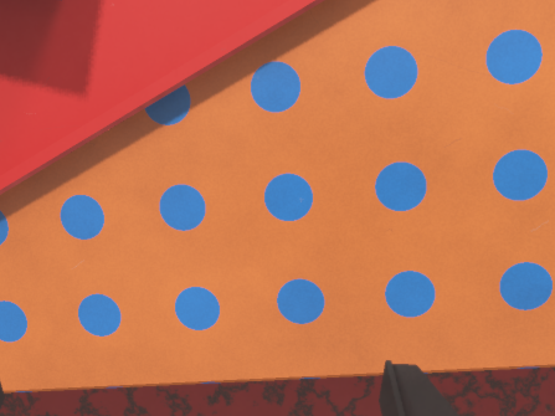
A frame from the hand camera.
foreground pick, pixel (196, 58) vs pixel (94, 257): pixel (196, 58)
true distance pixel (196, 58) to pixel (219, 246): 6.6 cm
camera depth of pixel (343, 384): 98.8 cm
